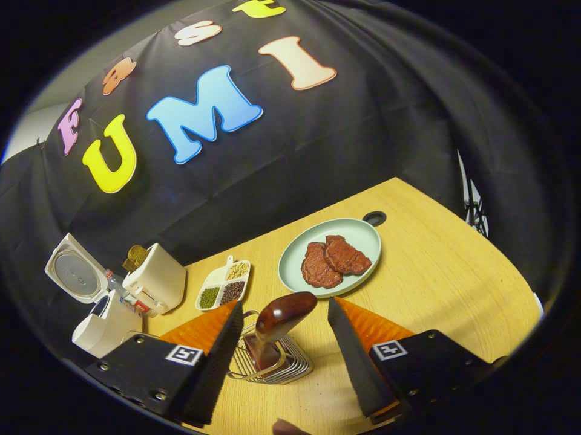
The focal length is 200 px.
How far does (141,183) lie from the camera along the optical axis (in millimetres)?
572

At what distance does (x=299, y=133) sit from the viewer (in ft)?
1.781

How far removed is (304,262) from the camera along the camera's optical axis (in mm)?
365

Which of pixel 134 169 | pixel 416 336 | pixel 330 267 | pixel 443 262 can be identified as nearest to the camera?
pixel 416 336

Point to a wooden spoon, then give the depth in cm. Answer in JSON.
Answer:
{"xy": [281, 320], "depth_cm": 11.3}

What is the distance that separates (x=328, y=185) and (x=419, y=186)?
31.7 centimetres

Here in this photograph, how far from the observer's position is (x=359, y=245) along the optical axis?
34.6cm

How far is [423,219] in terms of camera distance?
12.81 inches

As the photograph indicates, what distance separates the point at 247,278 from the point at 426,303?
0.355 metres

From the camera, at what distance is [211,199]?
62.9 centimetres

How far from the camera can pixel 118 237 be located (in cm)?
64.2

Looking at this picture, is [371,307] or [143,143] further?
[143,143]

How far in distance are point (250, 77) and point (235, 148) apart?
289 mm

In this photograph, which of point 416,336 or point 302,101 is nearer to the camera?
point 416,336

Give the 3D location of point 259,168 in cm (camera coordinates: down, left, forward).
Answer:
(-17.6, 9.5, 59.0)

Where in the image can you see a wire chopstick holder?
[269,362]

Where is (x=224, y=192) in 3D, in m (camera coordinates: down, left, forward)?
(-0.096, 0.218, 0.620)

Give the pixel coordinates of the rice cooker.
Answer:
(99, 323)

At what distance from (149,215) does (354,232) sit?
735mm

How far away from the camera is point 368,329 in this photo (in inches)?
3.52
